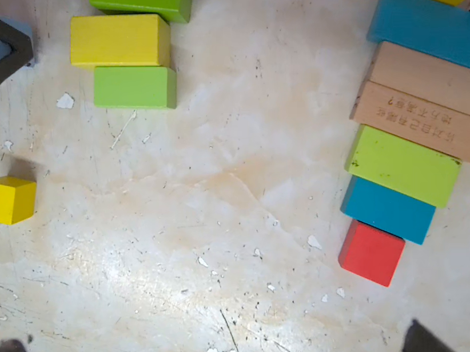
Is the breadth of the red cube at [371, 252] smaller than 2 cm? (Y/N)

N.

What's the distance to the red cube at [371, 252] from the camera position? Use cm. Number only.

24.0

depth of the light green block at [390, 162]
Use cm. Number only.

23.7

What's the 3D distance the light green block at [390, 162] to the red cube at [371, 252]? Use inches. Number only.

2.1

